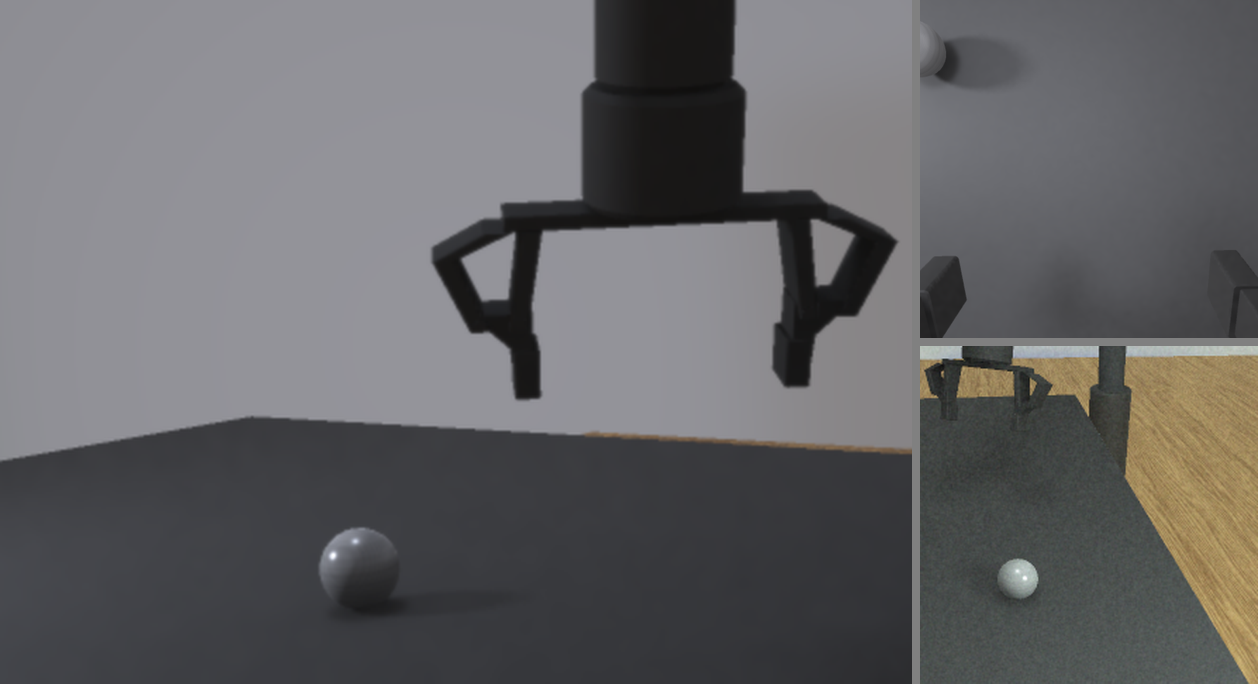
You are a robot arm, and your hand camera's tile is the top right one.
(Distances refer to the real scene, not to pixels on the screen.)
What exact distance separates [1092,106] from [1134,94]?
0.109 feet

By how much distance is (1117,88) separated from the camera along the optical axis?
22.1 cm

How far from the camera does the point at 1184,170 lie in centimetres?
21.3

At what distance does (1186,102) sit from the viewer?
0.214 metres

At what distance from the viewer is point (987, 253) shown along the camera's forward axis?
9.14 inches

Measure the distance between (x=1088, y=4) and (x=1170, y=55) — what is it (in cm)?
7.6

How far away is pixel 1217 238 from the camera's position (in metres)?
0.209

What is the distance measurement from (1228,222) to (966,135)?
213 mm

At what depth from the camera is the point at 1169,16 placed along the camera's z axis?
0.217m

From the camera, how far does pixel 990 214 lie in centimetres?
23.2

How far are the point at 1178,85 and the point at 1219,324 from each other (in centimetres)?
18.1

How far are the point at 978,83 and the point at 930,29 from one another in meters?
0.046

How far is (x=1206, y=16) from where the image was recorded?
21.3 cm

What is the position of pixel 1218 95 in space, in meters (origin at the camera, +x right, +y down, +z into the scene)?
(0.097, -0.055, 0.211)

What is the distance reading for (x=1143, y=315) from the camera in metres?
0.216

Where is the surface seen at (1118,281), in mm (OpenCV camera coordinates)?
(23, 85, 218)

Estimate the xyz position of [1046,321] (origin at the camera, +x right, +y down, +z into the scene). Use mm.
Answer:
(-33, 118, 225)

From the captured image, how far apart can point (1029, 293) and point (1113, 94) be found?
168 millimetres
